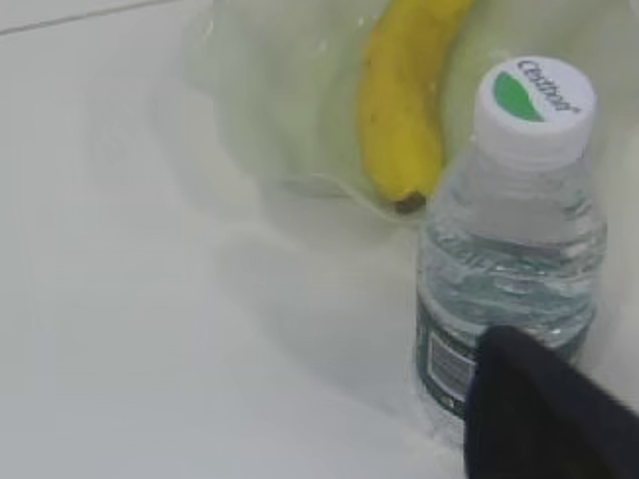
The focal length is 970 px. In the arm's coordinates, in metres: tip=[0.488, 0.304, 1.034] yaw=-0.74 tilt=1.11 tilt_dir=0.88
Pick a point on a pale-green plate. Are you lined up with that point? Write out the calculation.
Pale-green plate: pixel (271, 85)
Going straight down, the gripper lands: below the image
Gap right in the image ≈ 0.016 m
Gap up in the image ≈ 0.321 m
Image right, in the arm's axes = (cos(yaw), sin(yaw)) = (cos(-0.74), sin(-0.74)) = (0.738, -0.674)
Image up, in the arm's axes = (-sin(yaw), cos(yaw)) = (0.674, 0.738)
Move = gap right × image right + gap up × image up = 0.016 × (0.738, -0.674) + 0.321 × (0.674, 0.738) = (0.228, 0.226) m
Target = tip + move = (0.488, 0.304) + (0.228, 0.226) = (0.716, 0.530) m
Length of the move = √(0.228² + 0.226²) = 0.321 m
Lined up (within 0.02 m)? 0.321 ≥ 0.02, so no
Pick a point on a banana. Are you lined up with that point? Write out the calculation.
Banana: pixel (415, 58)
Going straight down, the gripper lands: below the image
Gap right in the image ≈ 0.087 m
Gap up in the image ≈ 0.302 m
Image right, in the arm's axes = (cos(yaw), sin(yaw)) = (cos(-0.74), sin(-0.74)) = (0.738, -0.674)
Image up, in the arm's axes = (-sin(yaw), cos(yaw)) = (0.674, 0.738)
Move = gap right × image right + gap up × image up = 0.087 × (0.738, -0.674) + 0.302 × (0.674, 0.738) = (0.268, 0.164) m
Target = tip + move = (0.488, 0.304) + (0.268, 0.164) = (0.756, 0.468) m
Length of the move = √(0.268² + 0.164²) = 0.314 m
Lined up (within 0.02 m)? 0.314 ≥ 0.02, so no
